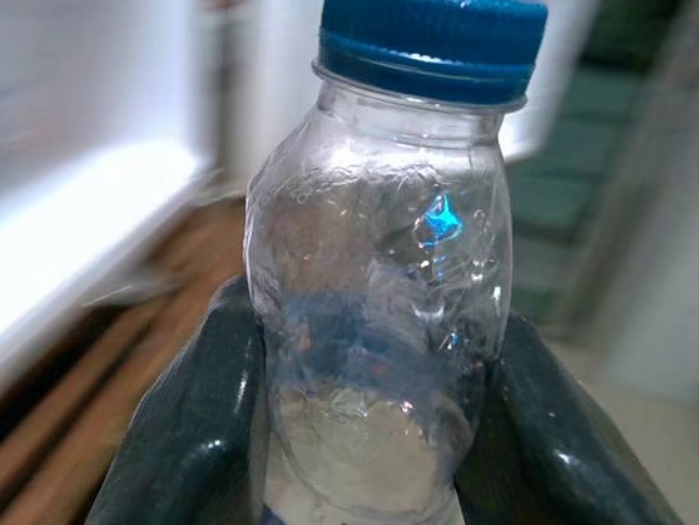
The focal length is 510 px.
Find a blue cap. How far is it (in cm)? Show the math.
Location: (415, 36)
Edge pixels: (322, 19), (534, 58)
Size in the image = sqrt((534 - 322)**2 + (58 - 19)**2) = 216 px
True size ~ 2.8 cm
Distance from the camera = focal length * true size / size in the image = 510 * 2.8 / 216 = 6.6 cm
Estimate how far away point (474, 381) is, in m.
0.069
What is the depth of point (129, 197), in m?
0.451
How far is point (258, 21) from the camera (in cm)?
46.2
